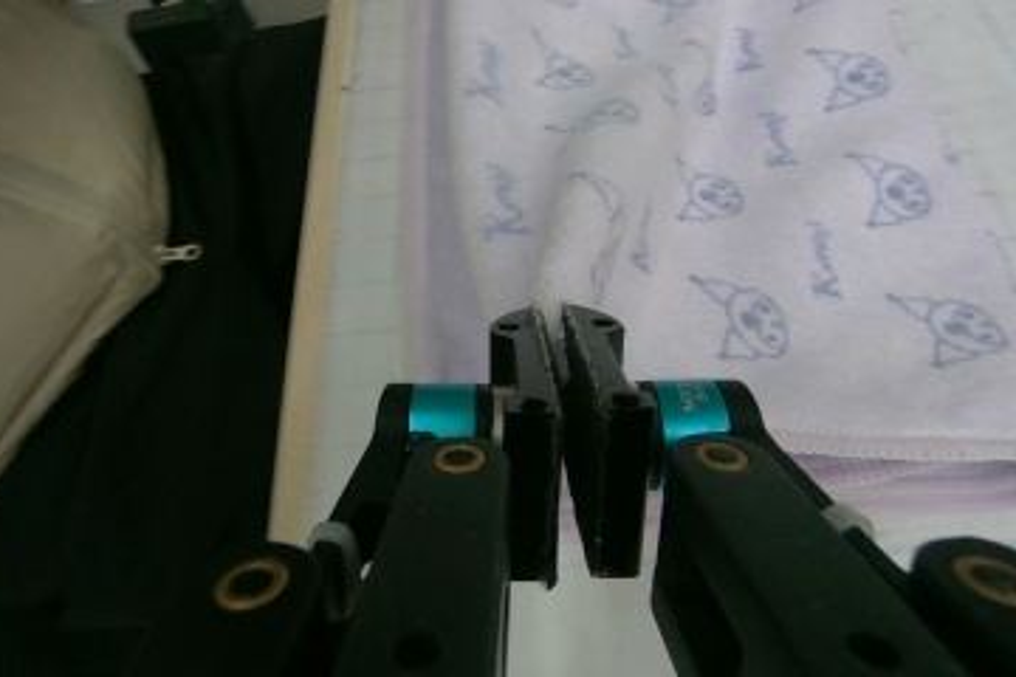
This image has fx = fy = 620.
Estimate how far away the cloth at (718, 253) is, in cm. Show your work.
True size ~ 20.0 cm
Edges: (416, 253), (1006, 253)
Apparent size = 1006 - 416 = 590 px
Depth = focal length * true size / apparent size = 620 * 20.0 / 590 = 21.0 cm
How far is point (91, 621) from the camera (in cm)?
29.6
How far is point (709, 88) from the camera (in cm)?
23.5
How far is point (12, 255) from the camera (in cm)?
31.1
